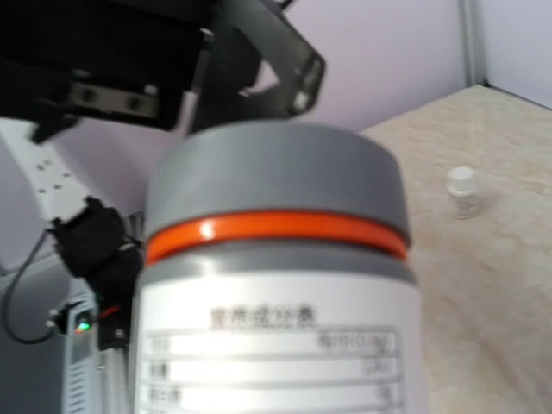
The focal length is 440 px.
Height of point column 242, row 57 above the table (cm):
32.0
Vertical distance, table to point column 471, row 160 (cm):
0.0
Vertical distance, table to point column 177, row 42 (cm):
33.1
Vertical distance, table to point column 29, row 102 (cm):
33.5
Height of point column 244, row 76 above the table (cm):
31.3
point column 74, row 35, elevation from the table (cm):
34.9
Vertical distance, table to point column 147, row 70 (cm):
32.5
